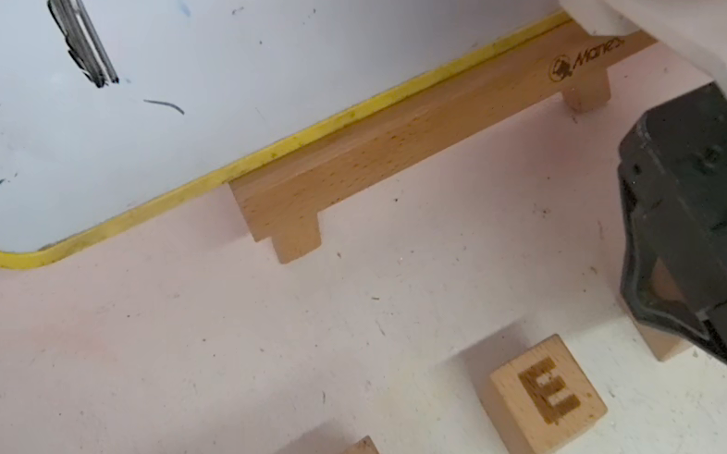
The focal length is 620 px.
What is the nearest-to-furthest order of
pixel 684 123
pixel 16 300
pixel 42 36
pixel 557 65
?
pixel 684 123
pixel 42 36
pixel 557 65
pixel 16 300

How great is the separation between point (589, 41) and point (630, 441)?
142 mm

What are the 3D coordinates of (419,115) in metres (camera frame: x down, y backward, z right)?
(-0.038, -0.225, 0.021)

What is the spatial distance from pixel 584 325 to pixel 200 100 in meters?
0.166

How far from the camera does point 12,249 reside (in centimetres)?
20.7

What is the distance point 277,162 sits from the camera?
22.5 centimetres

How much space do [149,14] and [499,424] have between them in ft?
0.574

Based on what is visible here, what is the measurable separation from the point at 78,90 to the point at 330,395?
5.22 inches

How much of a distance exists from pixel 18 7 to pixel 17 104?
27mm

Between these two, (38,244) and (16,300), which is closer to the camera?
(38,244)

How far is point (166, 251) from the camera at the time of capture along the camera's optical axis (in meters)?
0.271

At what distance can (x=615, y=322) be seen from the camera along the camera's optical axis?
0.804 feet

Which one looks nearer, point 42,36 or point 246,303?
point 42,36

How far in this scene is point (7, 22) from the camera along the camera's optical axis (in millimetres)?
180

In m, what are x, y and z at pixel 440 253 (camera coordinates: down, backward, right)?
(0.011, -0.263, 0.033)

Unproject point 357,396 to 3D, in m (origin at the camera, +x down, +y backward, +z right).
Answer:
(0.061, -0.236, -0.002)

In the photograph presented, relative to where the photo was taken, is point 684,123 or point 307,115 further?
point 307,115

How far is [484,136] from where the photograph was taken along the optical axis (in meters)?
0.290

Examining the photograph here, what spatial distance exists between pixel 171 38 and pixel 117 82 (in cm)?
2.1

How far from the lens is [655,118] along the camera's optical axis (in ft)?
0.501

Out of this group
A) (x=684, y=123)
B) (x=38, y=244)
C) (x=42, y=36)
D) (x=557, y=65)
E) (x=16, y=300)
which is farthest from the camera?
(x=16, y=300)

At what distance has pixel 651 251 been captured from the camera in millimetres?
168

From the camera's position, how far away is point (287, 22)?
211 millimetres
